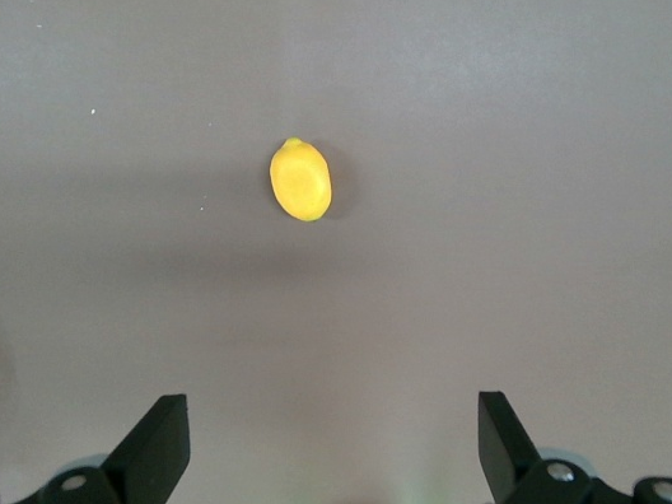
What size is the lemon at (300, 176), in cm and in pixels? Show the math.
Actual span ≈ 8.4 cm
Opposite edges: (300, 139), (300, 219)
Apparent span = 219 − 139 = 80 px
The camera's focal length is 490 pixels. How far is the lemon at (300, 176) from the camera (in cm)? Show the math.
Depth = focal length × actual span / apparent span = 490 × 8.4 / 80 = 51.5 cm
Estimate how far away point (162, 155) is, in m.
0.558
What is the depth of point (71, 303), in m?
0.601
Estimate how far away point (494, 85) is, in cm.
53.7
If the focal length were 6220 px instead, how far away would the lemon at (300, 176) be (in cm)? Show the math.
Depth = focal length × actual span / apparent span = 6220 × 8.4 / 80 = 653.1 cm
